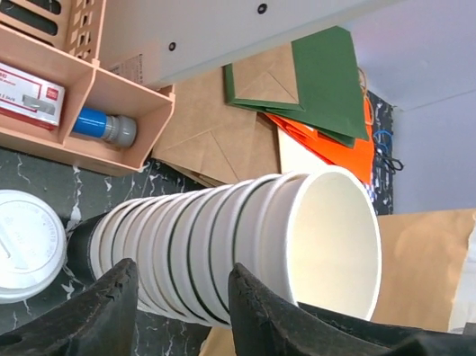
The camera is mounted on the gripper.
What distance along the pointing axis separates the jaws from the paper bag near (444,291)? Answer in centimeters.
Roughly 8.0 cm.
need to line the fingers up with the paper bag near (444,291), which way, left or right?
Right.
